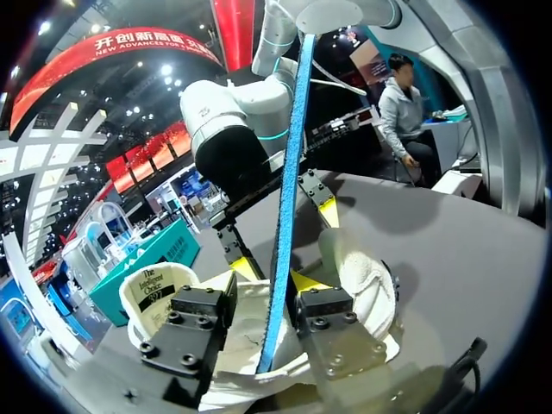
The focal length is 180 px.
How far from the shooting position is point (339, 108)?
2279 mm

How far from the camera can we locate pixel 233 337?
150 millimetres

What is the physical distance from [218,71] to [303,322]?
6054mm

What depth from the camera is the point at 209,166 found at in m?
0.20

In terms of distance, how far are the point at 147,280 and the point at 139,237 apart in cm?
557.7

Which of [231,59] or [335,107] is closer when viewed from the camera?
[335,107]

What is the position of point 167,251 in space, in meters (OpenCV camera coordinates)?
(-0.295, 0.130, 0.459)

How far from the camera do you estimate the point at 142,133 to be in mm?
4709

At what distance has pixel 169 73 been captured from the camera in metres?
3.41

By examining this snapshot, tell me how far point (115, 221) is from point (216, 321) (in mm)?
6015

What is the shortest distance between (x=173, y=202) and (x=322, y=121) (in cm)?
481.9

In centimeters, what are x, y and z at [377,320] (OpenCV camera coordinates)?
(7.0, 7.4, 8.6)

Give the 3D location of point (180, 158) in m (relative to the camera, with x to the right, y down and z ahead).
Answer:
(-2.878, -1.557, 5.265)

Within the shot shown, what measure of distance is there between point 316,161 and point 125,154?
20.427ft

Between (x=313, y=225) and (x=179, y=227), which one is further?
(x=179, y=227)

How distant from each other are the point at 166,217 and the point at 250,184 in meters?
5.87

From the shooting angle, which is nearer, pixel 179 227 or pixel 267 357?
pixel 267 357

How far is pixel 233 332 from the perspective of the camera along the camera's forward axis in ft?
0.49

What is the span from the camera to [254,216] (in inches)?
27.79

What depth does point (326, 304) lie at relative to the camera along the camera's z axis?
7.2 cm

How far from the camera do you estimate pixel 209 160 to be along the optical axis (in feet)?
0.63

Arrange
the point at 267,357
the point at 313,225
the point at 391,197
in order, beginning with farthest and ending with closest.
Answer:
the point at 313,225
the point at 391,197
the point at 267,357

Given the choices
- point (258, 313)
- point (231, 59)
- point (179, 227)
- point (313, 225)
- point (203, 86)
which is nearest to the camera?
point (258, 313)
